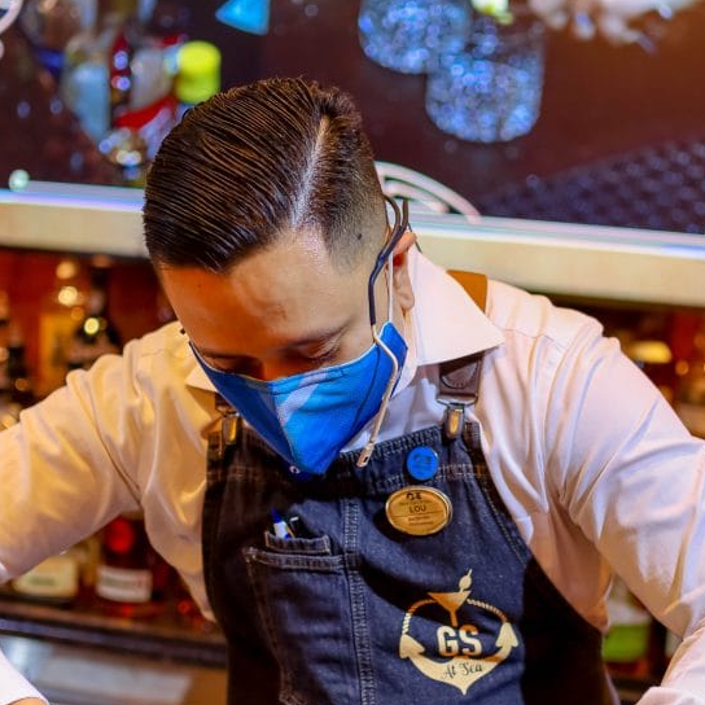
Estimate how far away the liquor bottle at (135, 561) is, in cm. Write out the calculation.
Edges: (131, 515), (131, 618)
Physical span ≈ 17.5 cm
Span in pixels = 618 - 515 = 103 px
Focal length ≈ 1610 px
Depth = focal length · physical span / span in pixels = 1610 · 17.5 / 103 = 273.5 cm
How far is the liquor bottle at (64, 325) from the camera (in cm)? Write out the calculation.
Edges: (78, 259), (38, 394)
Physical span ≈ 26.8 cm
Span in pixels = √((78 - 38)² + (394 - 259)²) = 141 px
Depth = focal length · physical span / span in pixels = 1610 · 26.8 / 141 = 306.0 cm
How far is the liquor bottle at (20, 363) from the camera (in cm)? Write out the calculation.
Edges: (12, 326), (27, 406)
Physical span ≈ 14.9 cm
Span in pixels = √((27 - 12)² + (406 - 326)²) = 81 px
Depth = focal length · physical span / span in pixels = 1610 · 14.9 / 81 = 296.2 cm
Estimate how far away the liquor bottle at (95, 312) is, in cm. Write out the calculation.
Edges: (110, 259), (84, 368)
Physical span ≈ 20.1 cm
Span in pixels = √((110 - 84)² + (368 - 259)²) = 112 px
Depth = focal length · physical span / span in pixels = 1610 · 20.1 / 112 = 288.9 cm
